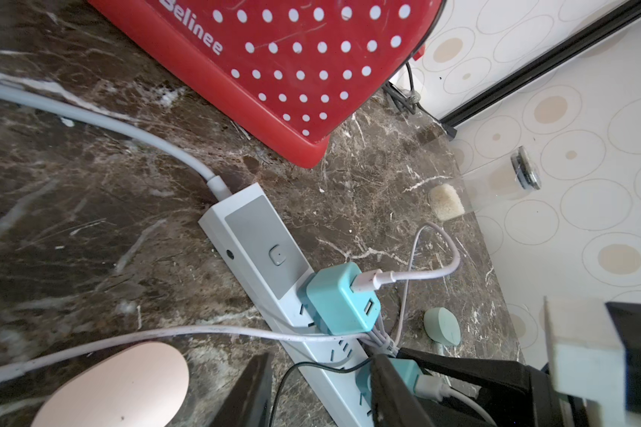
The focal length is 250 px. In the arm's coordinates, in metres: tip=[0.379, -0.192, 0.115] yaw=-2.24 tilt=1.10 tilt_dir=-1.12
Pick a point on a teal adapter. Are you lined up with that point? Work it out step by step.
Teal adapter: at (345, 312)
Spot straight below the gripper: (217, 364)
Offset right in the image ≈ 0.056 m
Offset up in the image ≈ 0.029 m
Image right, in the arm's axes = (cos(yaw), sin(yaw)) = (cos(-2.24), sin(-2.24)) = (-0.620, -0.784)
Image up, in the arm's axes = (-sin(yaw), cos(yaw)) = (0.784, -0.620)
Move = offset right × image right + offset up × image up = 0.056 × (-0.620, -0.784) + 0.029 × (0.784, -0.620) = (-0.012, -0.062) m
Target = tip + move = (0.379, -0.192) + (-0.012, -0.062) = (0.367, -0.254) m
Distance to move = √((-0.012)² + (-0.062)²) = 0.063 m
Lined up (within 0.02 m)? 0.063 ≥ 0.02, so no
